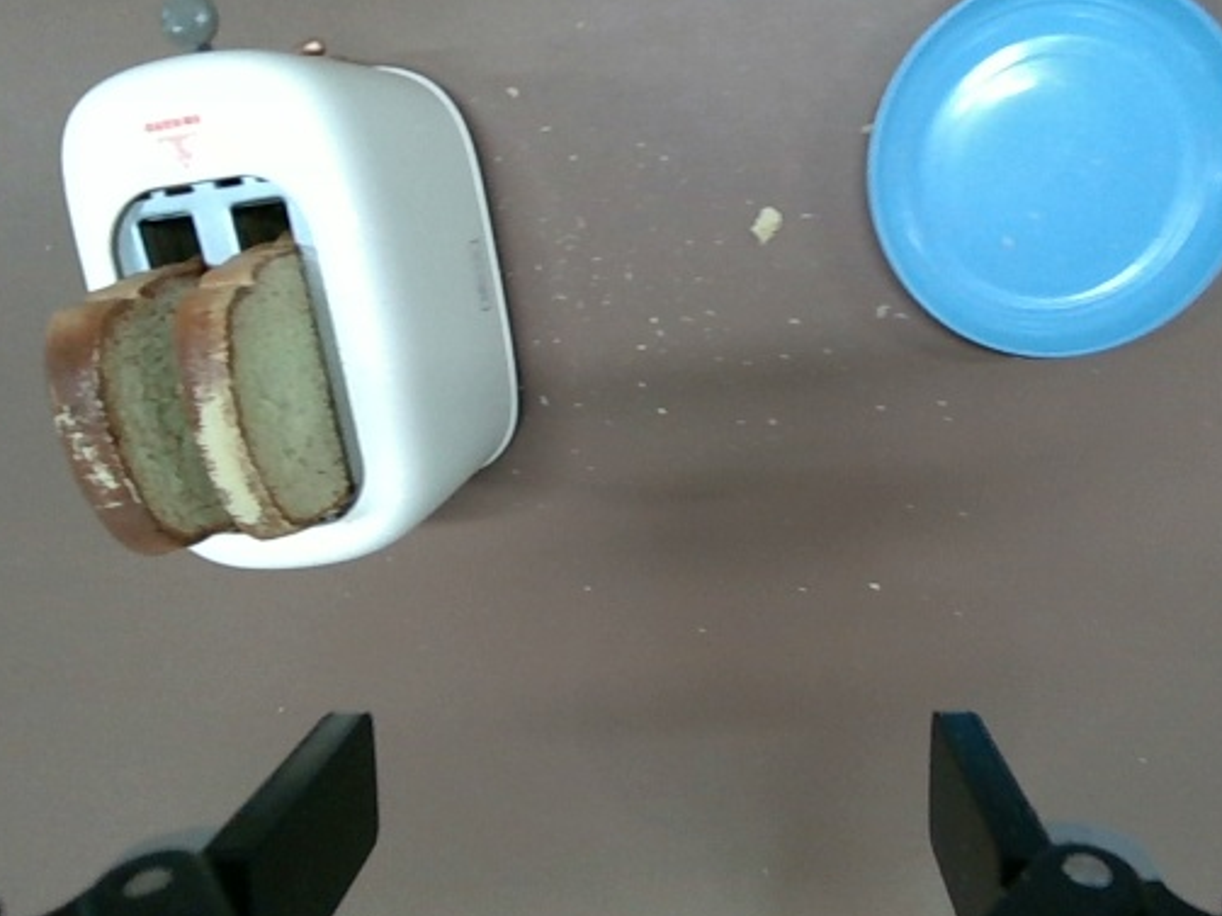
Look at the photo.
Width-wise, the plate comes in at 7.8 inches.
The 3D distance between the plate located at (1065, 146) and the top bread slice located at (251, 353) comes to 15.8 inches.
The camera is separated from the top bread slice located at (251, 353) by 13.4 inches.
